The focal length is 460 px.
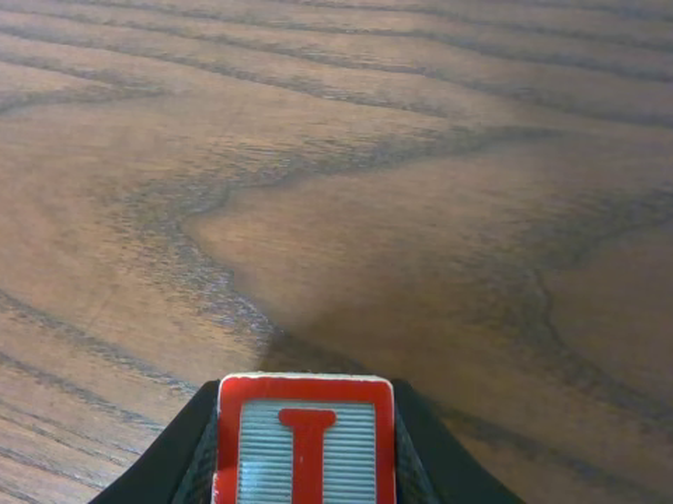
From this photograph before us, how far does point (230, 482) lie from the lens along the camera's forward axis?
73 mm

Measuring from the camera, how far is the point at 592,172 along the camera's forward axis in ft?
0.378

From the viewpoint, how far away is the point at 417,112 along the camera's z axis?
0.124m

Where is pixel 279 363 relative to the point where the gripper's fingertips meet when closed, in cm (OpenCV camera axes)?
(-0.5, -0.7, 1.6)

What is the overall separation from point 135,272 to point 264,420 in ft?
0.217

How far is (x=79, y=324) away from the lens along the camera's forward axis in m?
0.117

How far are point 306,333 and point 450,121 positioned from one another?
67 mm

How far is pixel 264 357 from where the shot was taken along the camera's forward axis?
11.1cm

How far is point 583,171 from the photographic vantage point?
115mm

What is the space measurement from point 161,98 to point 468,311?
0.348 ft

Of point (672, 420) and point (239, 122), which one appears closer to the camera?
point (672, 420)

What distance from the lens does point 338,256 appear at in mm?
116

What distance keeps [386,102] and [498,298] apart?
0.194 feet

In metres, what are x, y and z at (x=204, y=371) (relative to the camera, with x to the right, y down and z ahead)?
(-0.033, 0.030, 0.111)

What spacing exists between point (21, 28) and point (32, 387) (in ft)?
0.400

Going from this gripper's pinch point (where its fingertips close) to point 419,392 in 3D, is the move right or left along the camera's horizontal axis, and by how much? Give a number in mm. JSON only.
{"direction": "right", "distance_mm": 27}

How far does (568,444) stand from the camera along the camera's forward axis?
0.100m

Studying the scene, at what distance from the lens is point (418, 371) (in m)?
0.107

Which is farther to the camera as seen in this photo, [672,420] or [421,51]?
[421,51]

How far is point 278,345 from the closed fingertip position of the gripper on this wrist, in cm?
2.1

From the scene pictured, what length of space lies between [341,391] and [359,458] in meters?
0.011

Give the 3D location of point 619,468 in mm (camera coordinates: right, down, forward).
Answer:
(58, 45, 99)

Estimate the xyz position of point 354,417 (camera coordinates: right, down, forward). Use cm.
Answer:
(0.3, 2.8, 7.6)

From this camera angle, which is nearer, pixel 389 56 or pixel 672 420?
pixel 672 420

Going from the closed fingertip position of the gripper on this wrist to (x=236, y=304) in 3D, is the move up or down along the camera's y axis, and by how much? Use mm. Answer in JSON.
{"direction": "up", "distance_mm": 21}
